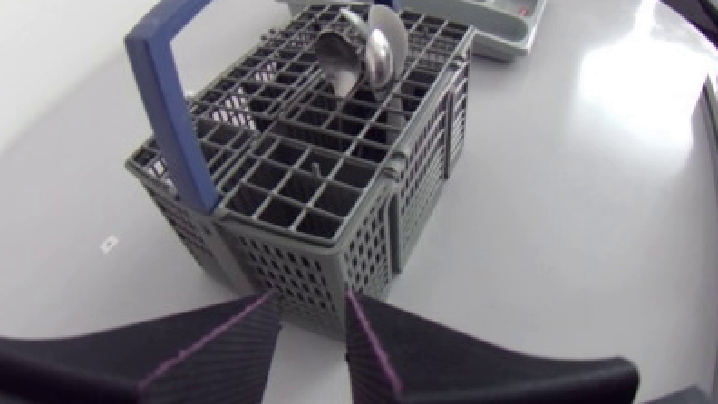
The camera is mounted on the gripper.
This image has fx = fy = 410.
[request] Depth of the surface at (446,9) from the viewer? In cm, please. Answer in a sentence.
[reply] The distance from the camera to the surface at (446,9) is 50.5cm.
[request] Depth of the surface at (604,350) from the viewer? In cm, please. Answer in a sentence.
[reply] The distance from the camera to the surface at (604,350) is 23.0cm.
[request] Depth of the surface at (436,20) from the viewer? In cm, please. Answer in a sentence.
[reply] The distance from the camera to the surface at (436,20) is 28.8cm.
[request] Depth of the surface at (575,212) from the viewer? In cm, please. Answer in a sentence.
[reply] The distance from the camera to the surface at (575,212) is 30.6cm.
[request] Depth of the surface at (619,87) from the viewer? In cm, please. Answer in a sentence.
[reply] The distance from the camera to the surface at (619,87) is 41.2cm.
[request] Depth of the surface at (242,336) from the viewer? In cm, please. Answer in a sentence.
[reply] The distance from the camera to the surface at (242,336) is 7.7cm.
